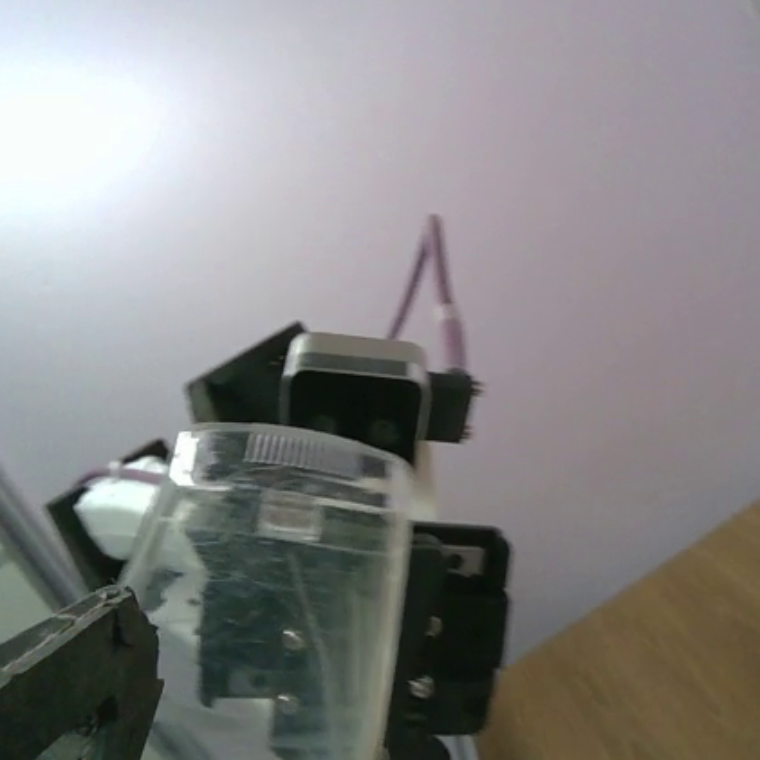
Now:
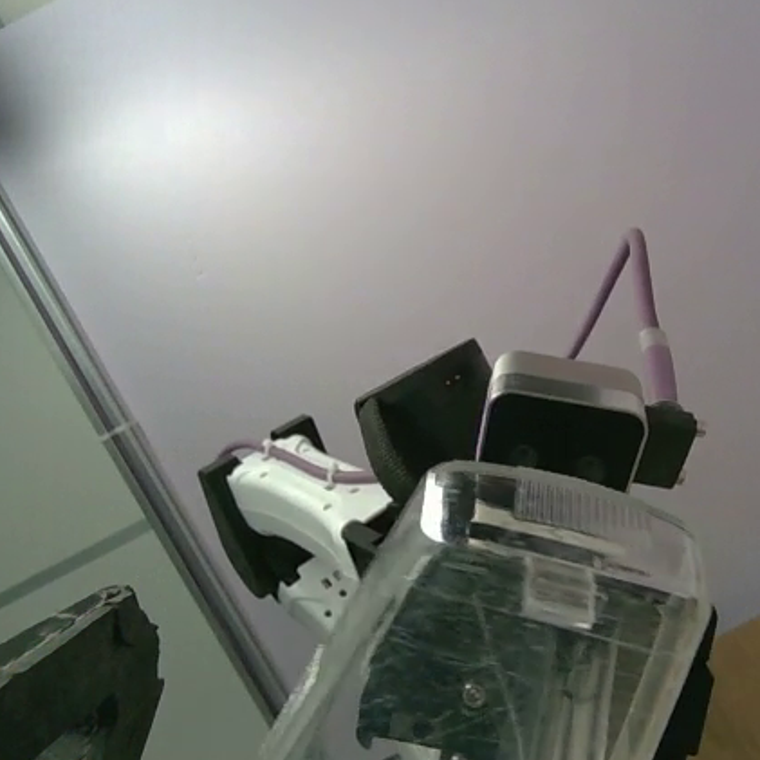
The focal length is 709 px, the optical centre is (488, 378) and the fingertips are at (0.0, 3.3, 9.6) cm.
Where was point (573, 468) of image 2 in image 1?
[365, 431]
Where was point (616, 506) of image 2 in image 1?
[333, 446]
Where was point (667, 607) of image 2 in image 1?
[377, 519]
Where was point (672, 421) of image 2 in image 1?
[453, 384]
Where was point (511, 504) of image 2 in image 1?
[242, 450]
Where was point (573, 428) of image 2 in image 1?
[365, 397]
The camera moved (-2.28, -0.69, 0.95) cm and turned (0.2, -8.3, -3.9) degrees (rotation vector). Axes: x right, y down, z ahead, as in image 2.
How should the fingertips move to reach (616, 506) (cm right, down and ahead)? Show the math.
In image 1: (333, 446)
Lens distortion: small
Corrected for the turn = (333, 446) rotated by (-0.2, 8.3, 3.9) degrees = (434, 440)
Parallax in x = 434 - 616 = -182 px
Pixels from centre = 434 - 488 = -54 px
Depth = (focal length * move right - pixels from centre * move ahead) / parallax = (709 * (-2.28) - (-54) * 0.95) / (-182) = (-1616.52 - (-51.3)) / (-182) = -1565.22 / (-182) = 8.6 cm
Right of the camera = (x - centre x) * depth / focal length = (616 - 488) * 8.6 / 709 = 1.6 cm
Down from the camera = (y - centre y) * depth / focal length = (506 - 378) * 8.6 / 709 = 1.6 cm
Offset = (right, down, depth) - fingertips = (1.6, 1.6, 8.6) - (0.0, 3.3, 9.6) = (1.6, -1.7, -1.0) cm
Would closing now pinch that exact spot? no
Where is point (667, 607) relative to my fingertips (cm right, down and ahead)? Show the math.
In image 1: (377, 519)
Lens distortion: small
Corrected for the turn = (377, 519) rotated by (-0.2, 8.3, 3.9) degrees = (471, 515)
Parallax in x = 471 - 667 = -196 px
Pixels from centre = 471 - 488 = -17 px
Depth = (focal length * move right - pixels from centre * move ahead) / parallax = (709 * (-2.28) - (-17) * 0.95) / (-196) = (-1616.52 - (-16.15)) / (-196) = -1600.37 / (-196) = 8.2 cm
Right of the camera = (x - centre x) * depth / focal length = (667 - 488) * 8.2 / 709 = 2.1 cm
Down from the camera = (y - centre y) * depth / focal length = (607 - 378) * 8.2 / 709 = 2.6 cm
Offset = (right, down, depth) - fingertips = (2.1, 2.6, 8.2) - (0.0, 3.3, 9.6) = (2.1, -0.7, -1.4) cm
Would closing now pinch that exact spot? maybe
